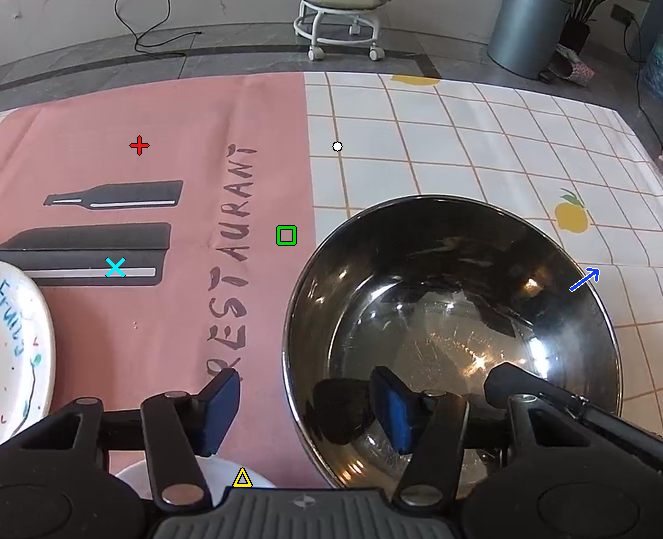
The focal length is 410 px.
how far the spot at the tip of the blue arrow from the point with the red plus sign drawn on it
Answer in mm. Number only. 339
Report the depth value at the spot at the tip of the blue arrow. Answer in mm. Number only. 243
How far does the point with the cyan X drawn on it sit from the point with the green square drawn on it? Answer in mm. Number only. 99
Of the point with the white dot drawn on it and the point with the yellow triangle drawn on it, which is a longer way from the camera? point with the white dot drawn on it
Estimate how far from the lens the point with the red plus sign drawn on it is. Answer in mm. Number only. 261
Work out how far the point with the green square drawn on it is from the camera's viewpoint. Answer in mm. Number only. 228
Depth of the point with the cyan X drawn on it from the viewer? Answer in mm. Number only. 204
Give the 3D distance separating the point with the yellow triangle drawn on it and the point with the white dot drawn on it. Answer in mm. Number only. 218
